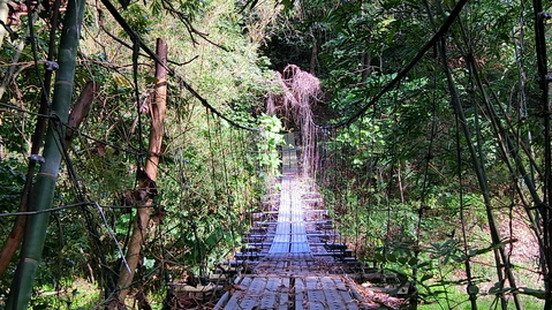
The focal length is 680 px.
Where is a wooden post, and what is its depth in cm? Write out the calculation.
Pixel: (145, 176)
Edges: (121, 302), (166, 42)
Size in pixels = √((166 − 121)² + (302 − 42)²) = 264 px
Actual size ≈ 145.2 cm
Depth = focal length × actual size ÷ size in pixels = 680 × 145.2 ÷ 264 = 374.0 cm
